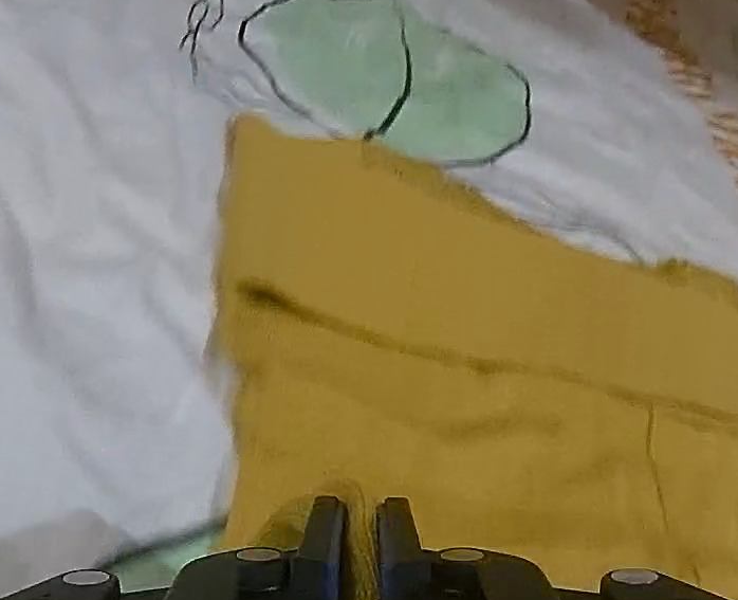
Input: depth of the surface at (x=715, y=55)
Options: 73.0 inches | 23.5 inches | 41.5 inches | 13.4 inches
Output: 41.5 inches
Input: The surface at (x=579, y=240) is further than the surface at (x=456, y=270) by how much?
Options: 3.4 inches | 2.0 inches
Output: 3.4 inches
Input: How far back from the lens is the surface at (x=476, y=51)?
Options: 15.9 inches | 25.3 inches
Output: 25.3 inches
